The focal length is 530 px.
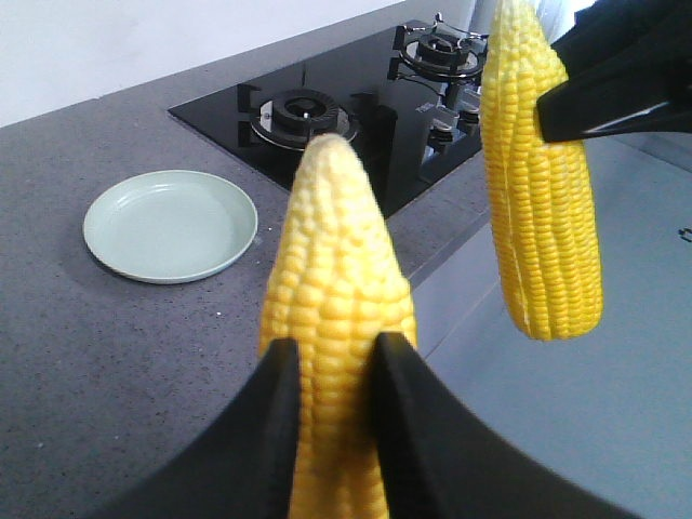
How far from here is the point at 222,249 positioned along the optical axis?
62.4 cm

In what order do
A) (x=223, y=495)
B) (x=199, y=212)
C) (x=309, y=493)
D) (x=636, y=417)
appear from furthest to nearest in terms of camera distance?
(x=636, y=417)
(x=199, y=212)
(x=309, y=493)
(x=223, y=495)

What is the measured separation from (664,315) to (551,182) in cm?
194.1

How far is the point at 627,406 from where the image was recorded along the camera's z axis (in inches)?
62.46

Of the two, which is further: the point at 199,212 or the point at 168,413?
the point at 199,212

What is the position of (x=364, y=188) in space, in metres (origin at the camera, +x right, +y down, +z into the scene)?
(0.007, -0.012, 0.122)

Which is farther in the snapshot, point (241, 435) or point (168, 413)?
point (168, 413)

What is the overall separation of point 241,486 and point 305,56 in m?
1.065

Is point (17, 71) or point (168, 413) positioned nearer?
point (168, 413)

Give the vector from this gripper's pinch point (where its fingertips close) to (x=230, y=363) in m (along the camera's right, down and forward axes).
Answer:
(-0.102, 0.092, 0.403)

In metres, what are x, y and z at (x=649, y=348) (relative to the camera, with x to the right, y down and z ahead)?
(1.026, 0.358, 1.758)

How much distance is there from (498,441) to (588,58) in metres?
0.234

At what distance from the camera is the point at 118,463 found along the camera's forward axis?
0.441m

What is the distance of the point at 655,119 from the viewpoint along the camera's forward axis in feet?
0.732

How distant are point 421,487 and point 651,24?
258 mm

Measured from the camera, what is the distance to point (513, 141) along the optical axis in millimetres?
266

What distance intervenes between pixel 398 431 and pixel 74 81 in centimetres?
88.9

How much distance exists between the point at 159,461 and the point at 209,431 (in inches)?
16.70

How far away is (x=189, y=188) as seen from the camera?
0.694 metres

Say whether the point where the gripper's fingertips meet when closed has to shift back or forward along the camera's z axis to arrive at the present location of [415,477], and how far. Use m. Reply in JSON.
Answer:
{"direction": "back", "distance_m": 0.054}

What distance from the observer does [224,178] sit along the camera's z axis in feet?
2.386

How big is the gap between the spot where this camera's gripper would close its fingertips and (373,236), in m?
0.032

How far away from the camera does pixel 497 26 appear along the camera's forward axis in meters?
0.244

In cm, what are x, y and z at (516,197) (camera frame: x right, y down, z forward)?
(9.5, -2.2, 28.1)

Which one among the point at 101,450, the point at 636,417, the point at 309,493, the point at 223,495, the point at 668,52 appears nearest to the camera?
the point at 223,495

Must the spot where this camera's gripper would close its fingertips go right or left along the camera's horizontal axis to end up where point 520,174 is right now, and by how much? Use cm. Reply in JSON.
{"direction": "right", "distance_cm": 9.4}

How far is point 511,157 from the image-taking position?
0.886 ft
